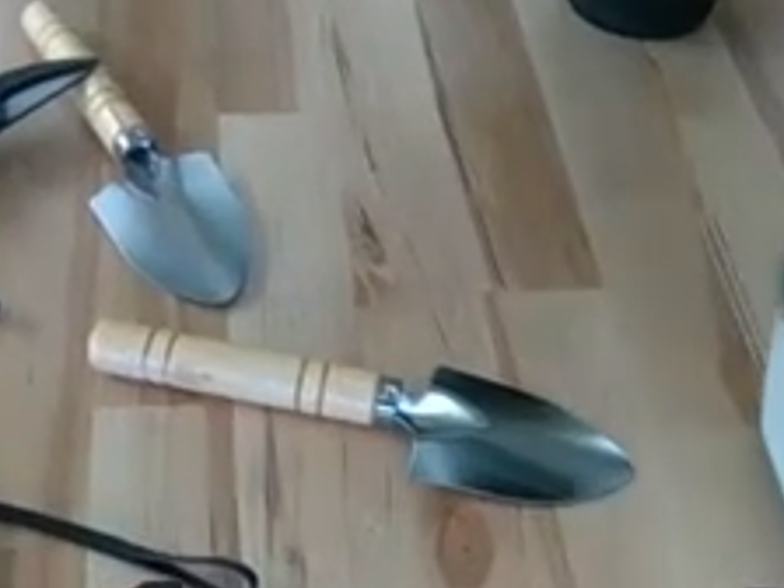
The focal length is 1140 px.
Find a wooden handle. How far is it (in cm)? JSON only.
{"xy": [145, 355], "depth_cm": 36.3}
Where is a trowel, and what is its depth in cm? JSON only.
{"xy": [509, 449], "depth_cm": 35.6}
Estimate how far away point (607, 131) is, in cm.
46.2
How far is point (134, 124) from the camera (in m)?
0.430
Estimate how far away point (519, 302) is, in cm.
40.2
